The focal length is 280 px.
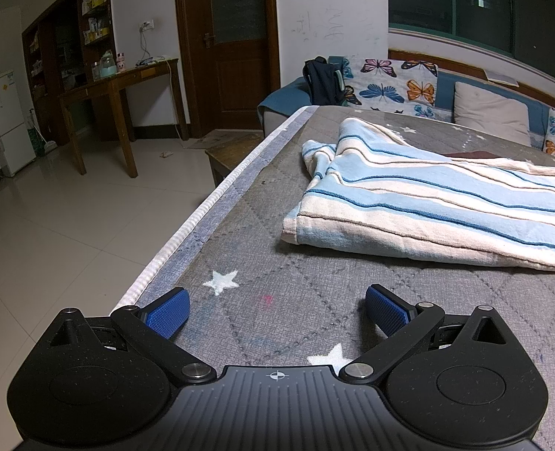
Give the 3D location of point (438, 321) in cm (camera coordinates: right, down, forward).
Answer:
(5.7, 3.4, 8.3)

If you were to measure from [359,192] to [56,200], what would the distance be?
2275mm

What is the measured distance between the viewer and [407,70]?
1363 millimetres

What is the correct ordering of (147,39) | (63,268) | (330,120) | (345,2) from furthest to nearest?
(147,39) → (345,2) → (63,268) → (330,120)

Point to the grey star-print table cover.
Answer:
(279, 273)

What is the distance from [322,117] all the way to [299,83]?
97.7 cm

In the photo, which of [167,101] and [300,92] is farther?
[167,101]

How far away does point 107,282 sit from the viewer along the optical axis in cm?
101.9

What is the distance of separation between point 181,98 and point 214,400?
8.139 ft

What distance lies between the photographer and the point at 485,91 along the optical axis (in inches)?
48.02

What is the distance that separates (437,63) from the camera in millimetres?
1369

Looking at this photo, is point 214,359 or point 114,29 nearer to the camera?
point 214,359

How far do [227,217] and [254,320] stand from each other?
11.0cm

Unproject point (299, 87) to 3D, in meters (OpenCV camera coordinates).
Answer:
(0.110, -0.698, 1.284)

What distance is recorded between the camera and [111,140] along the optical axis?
2.569 m

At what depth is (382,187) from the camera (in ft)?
0.700

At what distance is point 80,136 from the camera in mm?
2902

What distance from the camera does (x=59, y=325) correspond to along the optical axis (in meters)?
0.074
